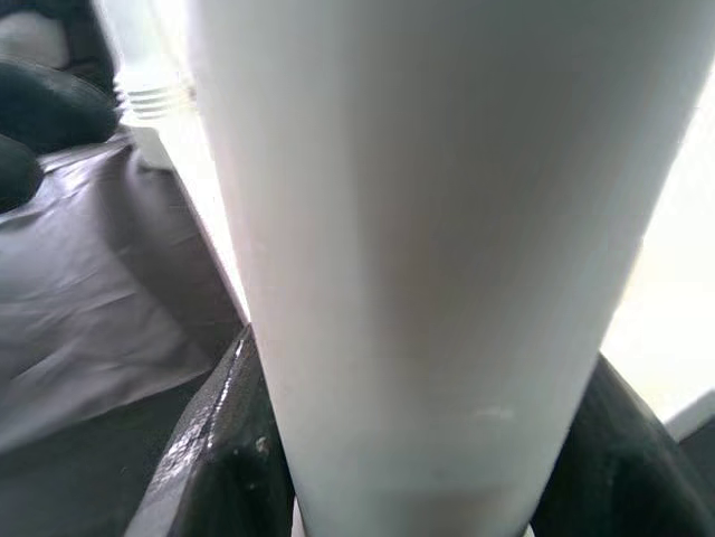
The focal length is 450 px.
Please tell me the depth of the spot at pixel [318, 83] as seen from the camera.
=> about 3.9 centimeters
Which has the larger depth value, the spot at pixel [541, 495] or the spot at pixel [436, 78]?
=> the spot at pixel [541, 495]
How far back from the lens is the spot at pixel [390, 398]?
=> about 5.2 centimeters
